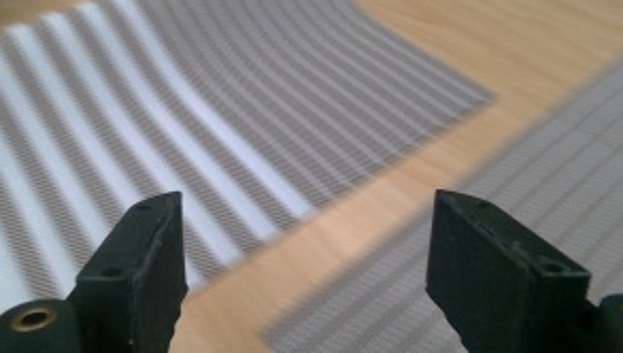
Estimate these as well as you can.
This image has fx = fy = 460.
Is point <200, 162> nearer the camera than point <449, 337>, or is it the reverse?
point <449, 337>
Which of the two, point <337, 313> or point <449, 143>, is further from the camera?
point <449, 143>
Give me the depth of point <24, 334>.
about 2.4 in
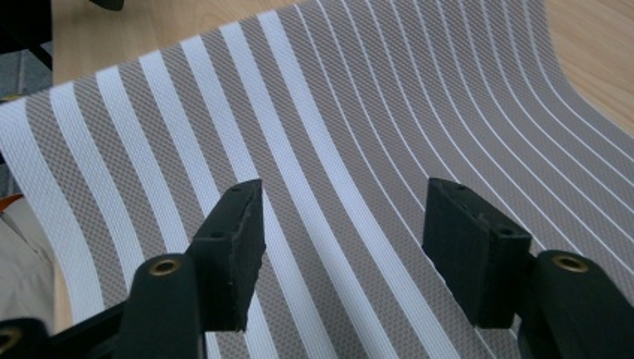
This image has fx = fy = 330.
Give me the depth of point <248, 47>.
about 7.5 in
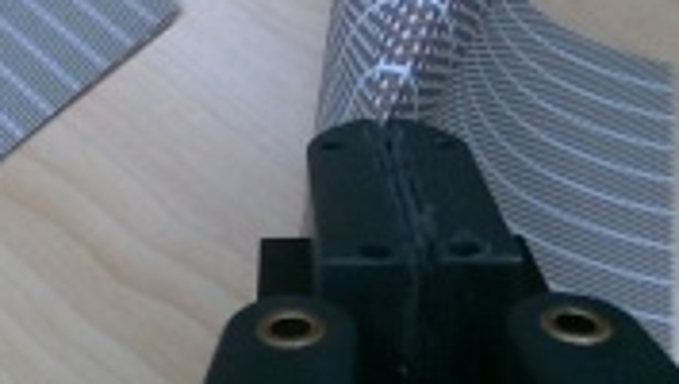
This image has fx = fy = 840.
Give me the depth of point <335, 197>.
about 3.7 in
